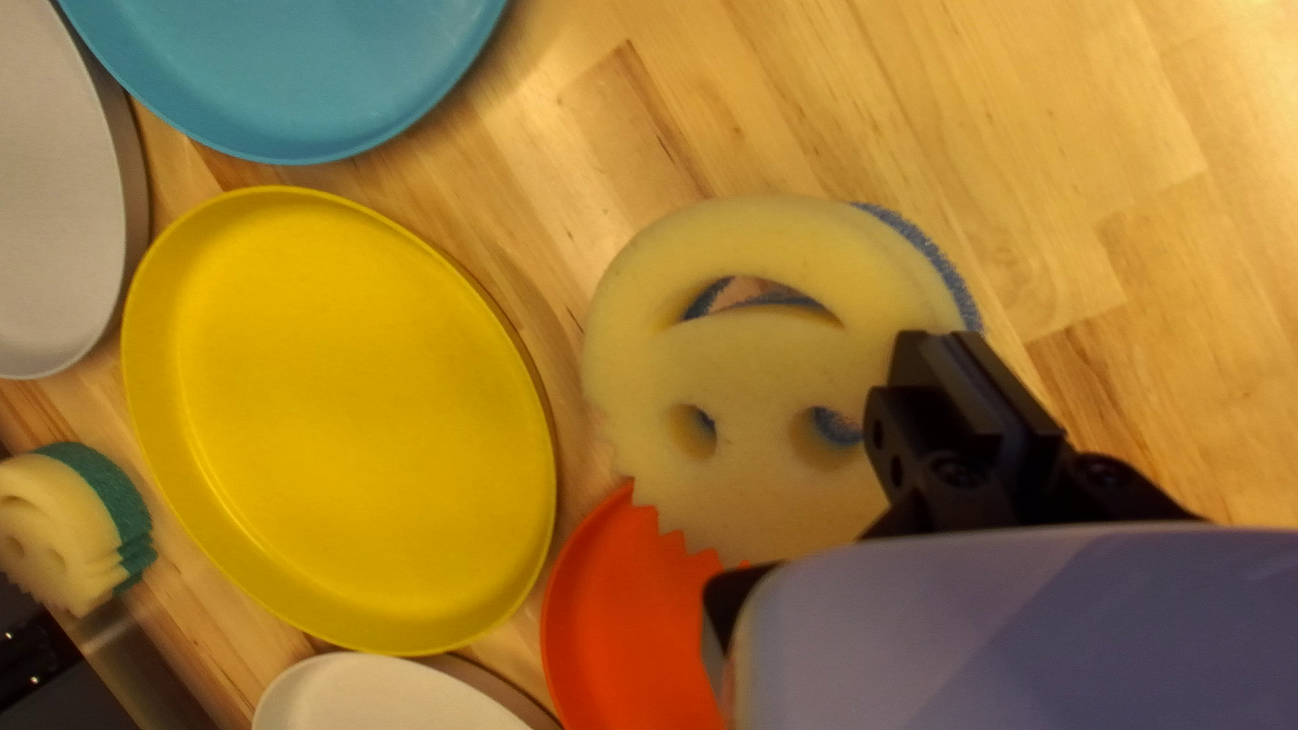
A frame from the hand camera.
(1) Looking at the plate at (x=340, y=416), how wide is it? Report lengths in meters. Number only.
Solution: 0.245
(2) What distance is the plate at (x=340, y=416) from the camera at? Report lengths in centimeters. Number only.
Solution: 37.2
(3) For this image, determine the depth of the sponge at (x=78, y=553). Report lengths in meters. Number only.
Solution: 0.420
